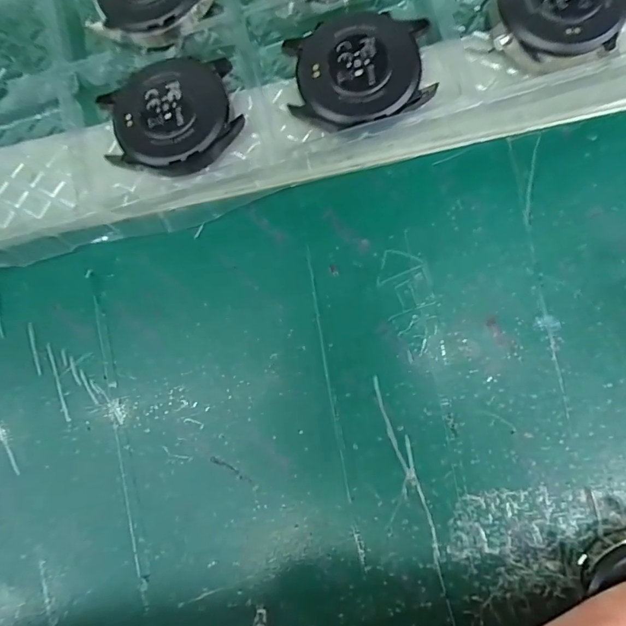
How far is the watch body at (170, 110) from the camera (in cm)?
16.0
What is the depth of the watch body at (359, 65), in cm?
15.5
